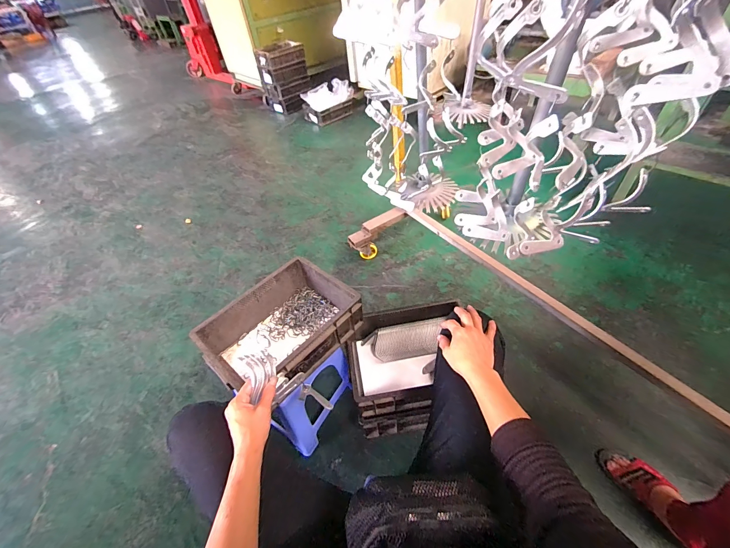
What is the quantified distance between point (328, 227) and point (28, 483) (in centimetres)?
135.1

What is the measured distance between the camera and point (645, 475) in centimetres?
76.6

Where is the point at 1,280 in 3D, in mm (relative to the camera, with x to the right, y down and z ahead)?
(-1806, 32, 1591)

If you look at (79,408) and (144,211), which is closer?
(79,408)

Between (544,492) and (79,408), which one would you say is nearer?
(544,492)

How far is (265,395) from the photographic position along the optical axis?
1.653 feet

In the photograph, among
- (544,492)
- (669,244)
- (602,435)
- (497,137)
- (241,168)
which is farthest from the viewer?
(241,168)

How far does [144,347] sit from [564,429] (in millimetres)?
1424

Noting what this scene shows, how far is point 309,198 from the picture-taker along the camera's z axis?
73.44 inches

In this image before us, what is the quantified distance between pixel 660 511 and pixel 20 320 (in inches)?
89.15

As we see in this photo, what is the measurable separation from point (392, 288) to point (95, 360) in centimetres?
116.0

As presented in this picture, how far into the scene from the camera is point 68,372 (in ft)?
3.79

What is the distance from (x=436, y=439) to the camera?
0.53 m

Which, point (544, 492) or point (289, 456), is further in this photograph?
point (289, 456)

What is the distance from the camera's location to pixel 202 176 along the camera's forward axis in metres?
2.19

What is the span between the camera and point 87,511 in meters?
0.86

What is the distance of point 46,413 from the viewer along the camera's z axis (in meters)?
1.05

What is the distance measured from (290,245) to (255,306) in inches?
28.64

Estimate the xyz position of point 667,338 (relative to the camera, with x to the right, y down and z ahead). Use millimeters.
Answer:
(971, 206, 1030)

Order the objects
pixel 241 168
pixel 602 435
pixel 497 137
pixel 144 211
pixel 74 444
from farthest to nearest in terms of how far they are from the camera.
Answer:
pixel 241 168, pixel 144 211, pixel 74 444, pixel 602 435, pixel 497 137

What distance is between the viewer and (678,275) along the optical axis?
3.910 feet

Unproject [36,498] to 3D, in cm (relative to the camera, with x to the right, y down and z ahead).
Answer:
(-90.1, 61.6, 87.8)

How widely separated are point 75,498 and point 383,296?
3.580ft
